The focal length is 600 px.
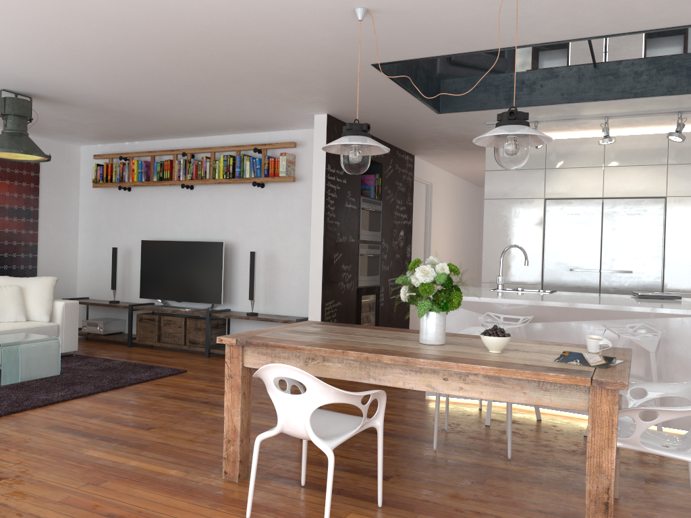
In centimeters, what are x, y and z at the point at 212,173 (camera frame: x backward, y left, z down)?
(-677, 150, -97)

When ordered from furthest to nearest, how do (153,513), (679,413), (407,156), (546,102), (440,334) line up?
(407,156) > (546,102) > (440,334) > (153,513) > (679,413)

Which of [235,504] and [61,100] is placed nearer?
[235,504]

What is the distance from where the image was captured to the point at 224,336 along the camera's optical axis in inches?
120

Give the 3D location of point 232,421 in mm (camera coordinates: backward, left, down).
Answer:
(-3047, 575, 826)

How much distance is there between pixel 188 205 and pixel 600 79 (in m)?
4.62

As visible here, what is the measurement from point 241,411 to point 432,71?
3.53 meters

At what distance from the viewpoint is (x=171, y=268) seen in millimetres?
6991

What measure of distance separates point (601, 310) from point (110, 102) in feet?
14.9

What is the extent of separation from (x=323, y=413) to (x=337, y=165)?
347 cm

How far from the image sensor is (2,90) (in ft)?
17.1

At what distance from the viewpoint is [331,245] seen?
5856mm

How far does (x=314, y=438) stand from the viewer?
2500 mm

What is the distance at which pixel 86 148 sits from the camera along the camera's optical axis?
7.90 m

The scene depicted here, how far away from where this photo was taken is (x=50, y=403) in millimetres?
4399

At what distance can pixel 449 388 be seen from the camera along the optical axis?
2564 millimetres

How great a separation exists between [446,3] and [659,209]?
12.4 feet

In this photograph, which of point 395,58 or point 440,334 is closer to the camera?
point 440,334

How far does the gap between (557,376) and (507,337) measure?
1.51ft

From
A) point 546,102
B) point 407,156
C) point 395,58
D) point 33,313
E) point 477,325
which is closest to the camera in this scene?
point 395,58

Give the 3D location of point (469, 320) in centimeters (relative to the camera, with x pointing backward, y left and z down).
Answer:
(-473, -98, 49)

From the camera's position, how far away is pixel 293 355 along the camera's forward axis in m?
2.91

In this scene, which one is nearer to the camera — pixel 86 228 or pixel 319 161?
pixel 319 161
